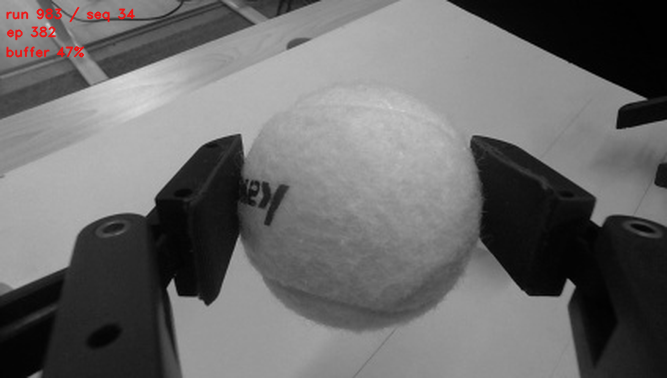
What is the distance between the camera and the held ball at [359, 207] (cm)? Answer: 7.9 cm
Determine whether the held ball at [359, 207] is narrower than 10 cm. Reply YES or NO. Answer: YES
